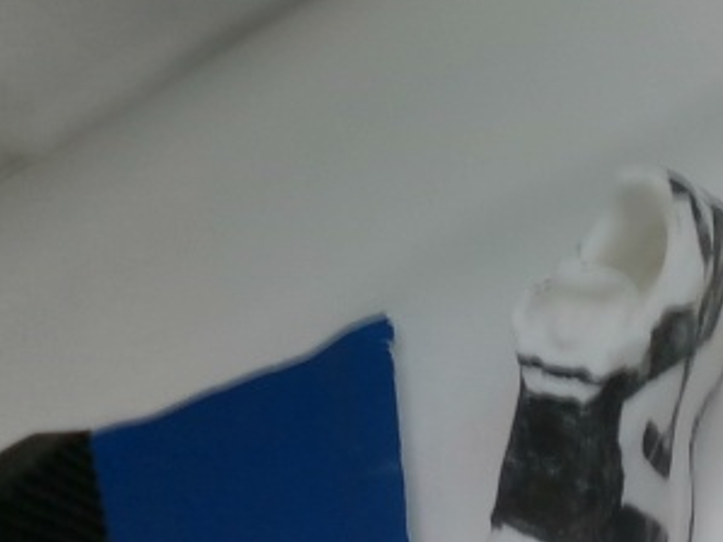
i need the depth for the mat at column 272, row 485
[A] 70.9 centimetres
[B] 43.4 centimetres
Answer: [B]
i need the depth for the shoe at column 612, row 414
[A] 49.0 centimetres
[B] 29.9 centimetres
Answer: [B]
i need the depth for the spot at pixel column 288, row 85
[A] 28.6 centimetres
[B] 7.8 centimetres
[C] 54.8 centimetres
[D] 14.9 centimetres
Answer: [C]
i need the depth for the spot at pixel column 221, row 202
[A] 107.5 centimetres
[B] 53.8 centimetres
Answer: [B]
